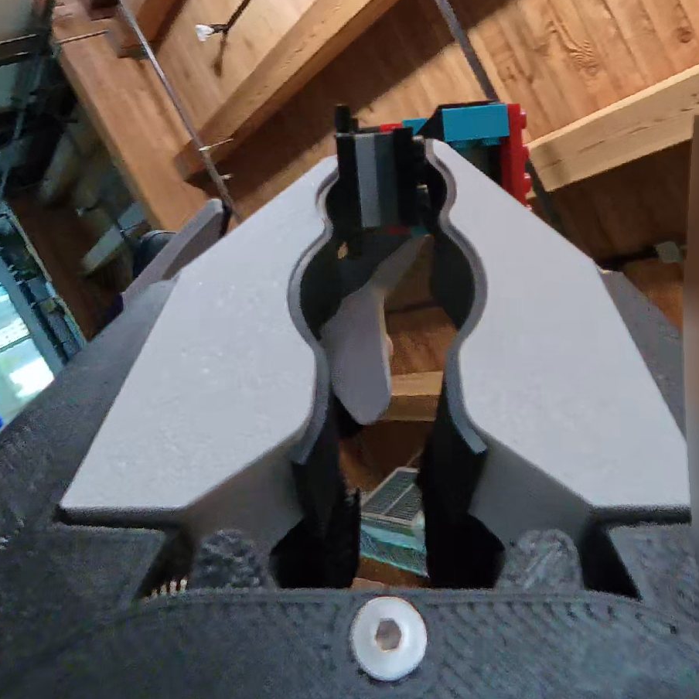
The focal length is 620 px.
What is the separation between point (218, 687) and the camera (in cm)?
5.5

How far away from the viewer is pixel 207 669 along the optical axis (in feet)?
0.184

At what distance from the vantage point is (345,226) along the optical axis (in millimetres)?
124

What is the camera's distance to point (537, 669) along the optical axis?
0.054 m

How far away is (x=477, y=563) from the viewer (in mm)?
220

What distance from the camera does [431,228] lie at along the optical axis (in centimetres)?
12.8

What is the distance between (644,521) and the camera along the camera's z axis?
67 mm
